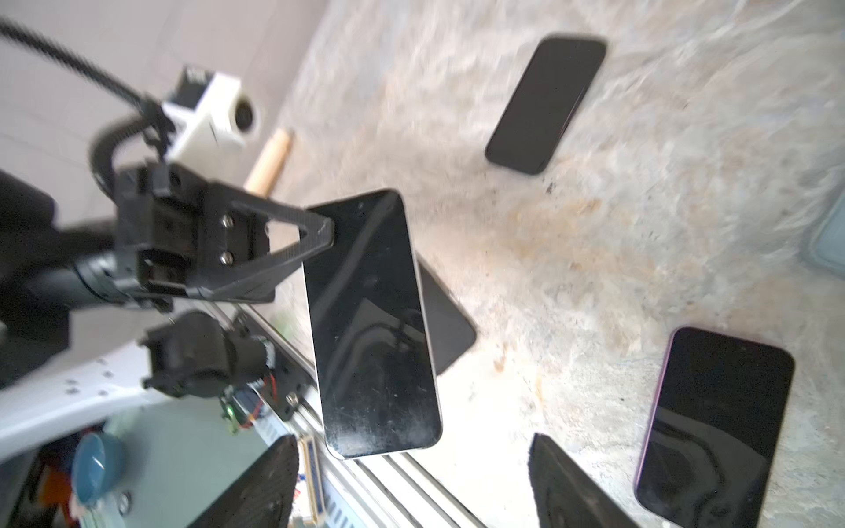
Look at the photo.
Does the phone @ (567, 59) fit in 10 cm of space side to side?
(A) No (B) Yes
B
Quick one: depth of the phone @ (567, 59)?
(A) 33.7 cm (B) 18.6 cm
A
